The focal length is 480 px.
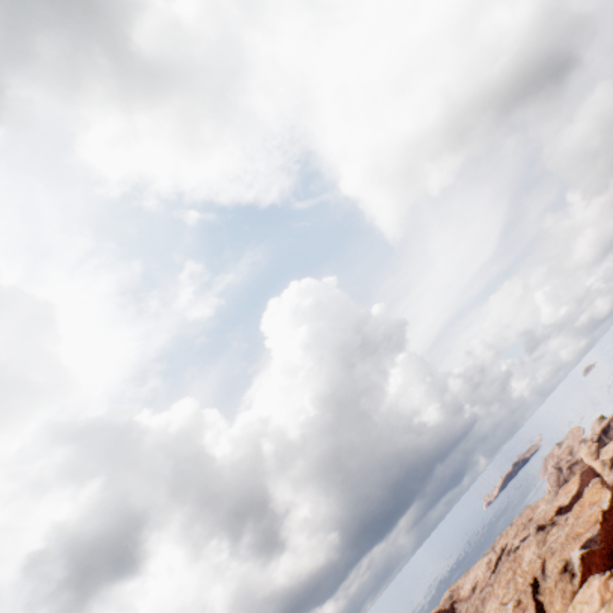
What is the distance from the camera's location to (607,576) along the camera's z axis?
44750 millimetres

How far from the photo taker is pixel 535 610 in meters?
62.6

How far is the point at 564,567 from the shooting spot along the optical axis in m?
61.3

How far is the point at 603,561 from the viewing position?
59659mm

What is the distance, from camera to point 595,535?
62.3 metres

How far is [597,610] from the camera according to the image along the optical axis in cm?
4335

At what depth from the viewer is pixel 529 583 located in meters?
68.4
